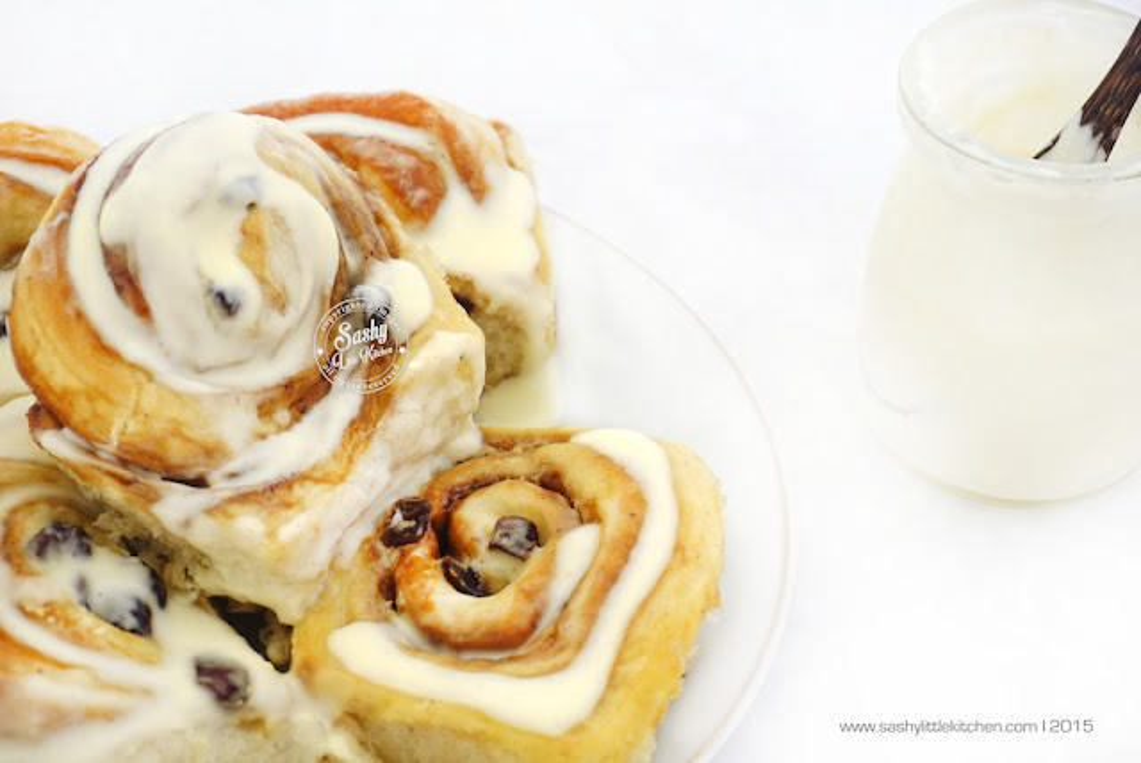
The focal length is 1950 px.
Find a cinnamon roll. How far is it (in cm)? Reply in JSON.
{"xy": [241, 350], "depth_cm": 34.4}
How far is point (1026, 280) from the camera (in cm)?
37.3
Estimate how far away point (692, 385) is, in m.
0.401
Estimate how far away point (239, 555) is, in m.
0.342
